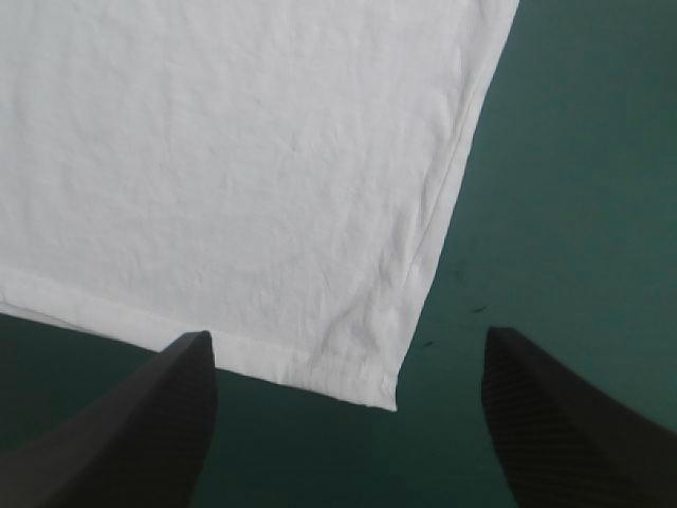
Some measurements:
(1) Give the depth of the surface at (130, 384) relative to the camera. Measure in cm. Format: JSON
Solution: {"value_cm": 9.4}
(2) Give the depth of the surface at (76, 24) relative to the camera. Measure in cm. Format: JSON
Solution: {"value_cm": 26.9}
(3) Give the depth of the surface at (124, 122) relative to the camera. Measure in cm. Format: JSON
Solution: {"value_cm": 27.1}
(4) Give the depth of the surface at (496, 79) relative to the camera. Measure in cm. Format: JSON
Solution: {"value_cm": 26.6}
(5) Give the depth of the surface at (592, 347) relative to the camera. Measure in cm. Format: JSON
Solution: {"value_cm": 27.4}
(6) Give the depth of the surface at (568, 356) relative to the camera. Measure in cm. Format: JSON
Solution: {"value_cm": 27.4}
